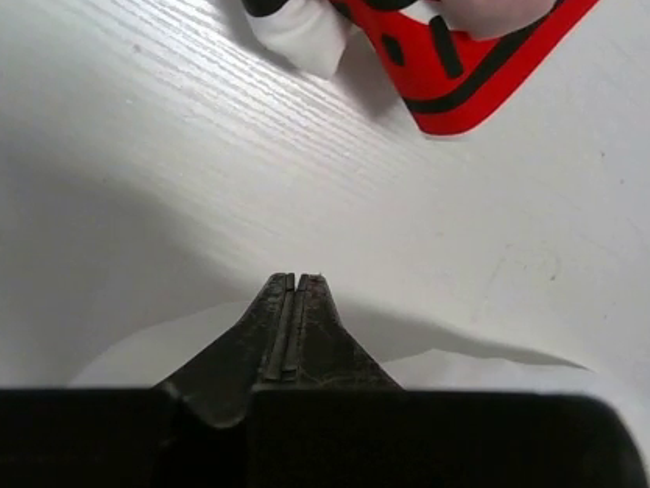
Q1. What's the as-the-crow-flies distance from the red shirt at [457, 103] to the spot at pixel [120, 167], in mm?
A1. ~115 millimetres

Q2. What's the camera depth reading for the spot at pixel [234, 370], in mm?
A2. ~88 millimetres

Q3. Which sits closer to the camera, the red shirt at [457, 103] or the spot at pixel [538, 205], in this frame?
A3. the red shirt at [457, 103]

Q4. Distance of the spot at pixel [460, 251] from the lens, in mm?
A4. ~266 millimetres

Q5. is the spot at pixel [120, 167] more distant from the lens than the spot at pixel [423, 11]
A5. yes

